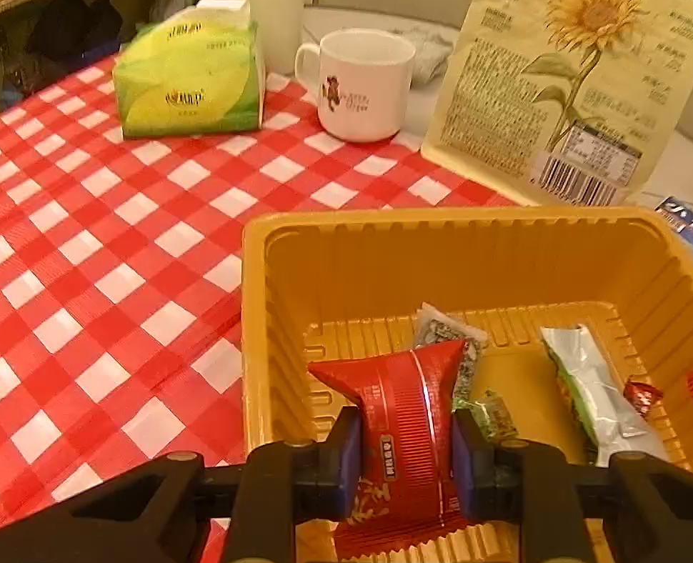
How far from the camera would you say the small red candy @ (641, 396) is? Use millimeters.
275 millimeters
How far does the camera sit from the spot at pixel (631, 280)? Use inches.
13.2 inches
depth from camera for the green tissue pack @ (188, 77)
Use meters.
0.432 meters
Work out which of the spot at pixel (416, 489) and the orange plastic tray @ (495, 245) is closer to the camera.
the spot at pixel (416, 489)
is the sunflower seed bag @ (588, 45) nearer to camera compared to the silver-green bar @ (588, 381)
no
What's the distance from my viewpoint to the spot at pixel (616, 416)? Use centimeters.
26.3 centimeters
